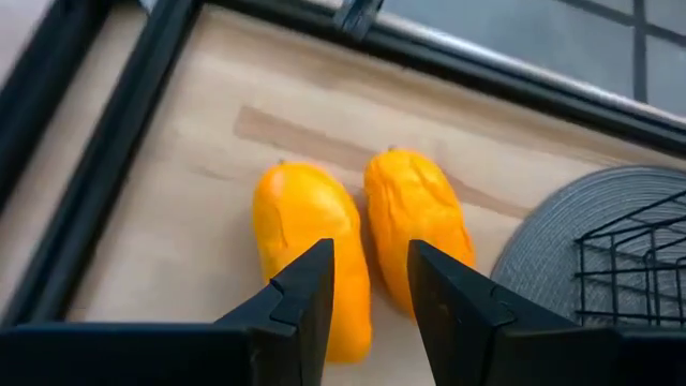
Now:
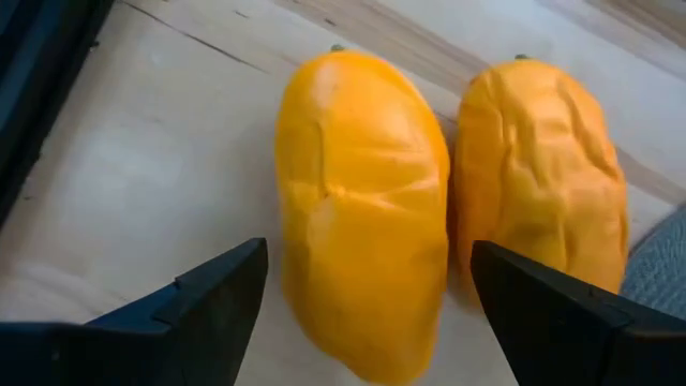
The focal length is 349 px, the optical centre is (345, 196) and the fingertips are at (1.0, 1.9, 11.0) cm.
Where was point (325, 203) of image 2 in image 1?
[286, 250]
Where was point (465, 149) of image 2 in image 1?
[371, 205]
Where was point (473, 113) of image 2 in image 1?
[369, 183]
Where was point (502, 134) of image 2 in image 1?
[384, 194]
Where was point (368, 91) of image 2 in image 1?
[302, 183]
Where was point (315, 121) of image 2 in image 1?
[275, 206]
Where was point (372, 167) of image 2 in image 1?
[311, 225]
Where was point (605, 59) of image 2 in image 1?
[452, 138]
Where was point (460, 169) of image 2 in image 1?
[369, 219]
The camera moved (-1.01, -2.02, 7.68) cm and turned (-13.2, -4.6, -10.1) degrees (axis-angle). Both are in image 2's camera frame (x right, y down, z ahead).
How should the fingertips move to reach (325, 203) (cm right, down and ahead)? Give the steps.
In image 1: (286, 250)
Lens distortion: small
Corrected for the turn = (286, 250) rotated by (13.2, 4.6, 10.1) degrees = (313, 161)
Disparity in y = 161 - 203 = -42 px
Pixels from centre = 161 - 196 = -35 px
Depth = (focal length * move down - pixels from centre * move ahead) / disparity = (349 * (-2.02) - (-35) * 7.68) / (-42) = (-704.98 - (-268.8)) / (-42) = -436.18 / (-42) = 10.4 cm
Right of the camera = (x - centre x) * depth / focal length = (325 - 345) * 10.4 / 349 = -0.6 cm
Down from the camera = (y - centre y) * depth / focal length = (203 - 196) * 10.4 / 349 = 0.2 cm
Offset = (right, down, depth) - fingertips = (-0.6, 0.2, 10.4) - (1.0, 1.9, 11.0) = (-1.6, -1.7, -0.6) cm
Would closing now pinch that exact spot? maybe
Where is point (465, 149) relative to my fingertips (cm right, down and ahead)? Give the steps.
In image 1: (371, 205)
Lens distortion: small
Corrected for the turn = (371, 205) rotated by (13.2, 4.6, 10.1) degrees = (405, 131)
Disparity in x = 405 - 465 = -60 px
Pixels from centre = 405 - 345 = 60 px
Depth = (focal length * move right - pixels from centre * move ahead) / disparity = (349 * (-1.01) - 60 * 7.68) / (-60) = (-352.49 - 460.8) / (-60) = -813.29 / (-60) = 13.6 cm
Right of the camera = (x - centre x) * depth / focal length = (465 - 345) * 13.6 / 349 = 4.7 cm
Down from the camera = (y - centre y) * depth / focal length = (149 - 196) * 13.6 / 349 = -1.8 cm
Offset = (right, down, depth) - fingertips = (4.7, -1.8, 13.6) - (1.0, 1.9, 11.0) = (3.7, -3.7, 2.6) cm
Would closing now pinch that exact spot? no
